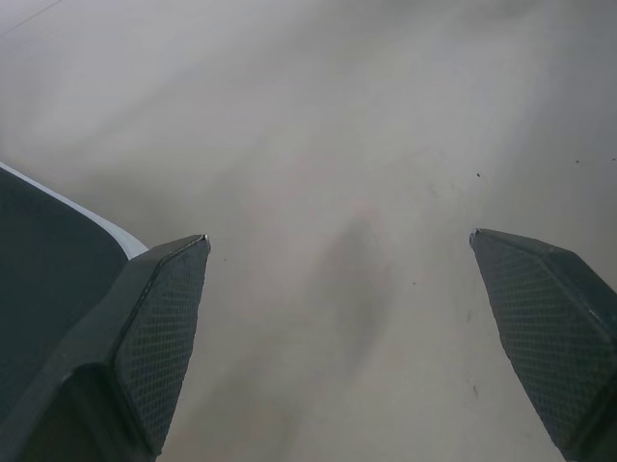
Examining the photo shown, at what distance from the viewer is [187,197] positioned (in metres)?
0.173

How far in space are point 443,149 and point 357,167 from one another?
1.82 inches

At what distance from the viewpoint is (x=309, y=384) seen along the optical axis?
0.129m

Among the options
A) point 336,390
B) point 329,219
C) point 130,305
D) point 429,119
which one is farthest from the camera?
point 429,119

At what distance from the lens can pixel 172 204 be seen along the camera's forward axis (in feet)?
0.561

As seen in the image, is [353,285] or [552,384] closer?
[552,384]

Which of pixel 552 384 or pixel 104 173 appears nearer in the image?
pixel 552 384

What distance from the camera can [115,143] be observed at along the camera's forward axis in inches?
7.62

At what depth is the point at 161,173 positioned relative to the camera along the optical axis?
18.2cm

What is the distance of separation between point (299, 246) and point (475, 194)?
8.5 centimetres

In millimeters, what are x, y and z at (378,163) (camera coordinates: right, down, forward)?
(33, -33, 185)

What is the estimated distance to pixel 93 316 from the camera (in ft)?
0.202

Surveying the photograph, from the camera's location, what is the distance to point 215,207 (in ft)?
0.558

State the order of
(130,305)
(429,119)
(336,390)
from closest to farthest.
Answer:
(130,305) → (336,390) → (429,119)

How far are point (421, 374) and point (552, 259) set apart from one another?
0.244 ft

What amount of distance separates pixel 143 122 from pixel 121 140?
0.050 ft

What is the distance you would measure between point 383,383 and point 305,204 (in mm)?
82

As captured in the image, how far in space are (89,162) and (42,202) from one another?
0.054 m

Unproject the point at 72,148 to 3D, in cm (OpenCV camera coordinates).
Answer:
(-12.1, -4.2, 19.1)

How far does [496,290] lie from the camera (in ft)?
0.296

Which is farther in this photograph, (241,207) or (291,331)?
(241,207)

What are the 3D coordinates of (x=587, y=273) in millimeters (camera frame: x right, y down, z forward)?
(49, 8, 66)

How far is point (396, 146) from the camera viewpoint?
0.191 meters
